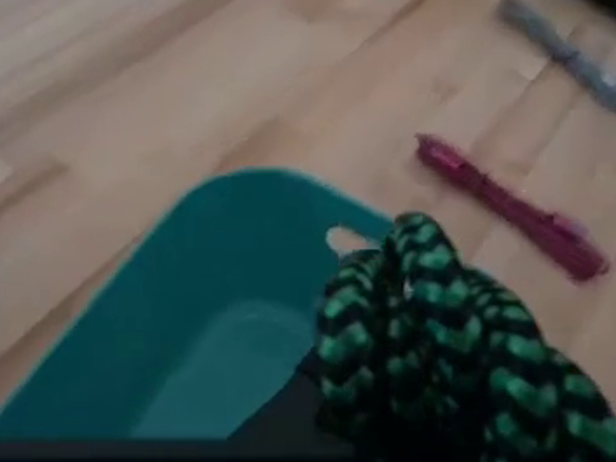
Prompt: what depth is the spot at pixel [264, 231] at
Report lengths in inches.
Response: Approximately 12.2 in.

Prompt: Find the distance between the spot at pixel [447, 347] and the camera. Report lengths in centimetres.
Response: Approximately 7.4 cm.

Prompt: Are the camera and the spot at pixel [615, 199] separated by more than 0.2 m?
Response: Yes.

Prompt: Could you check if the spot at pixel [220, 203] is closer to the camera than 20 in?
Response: Yes.

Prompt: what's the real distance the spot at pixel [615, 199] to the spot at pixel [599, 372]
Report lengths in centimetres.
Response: Approximately 16.2 cm.

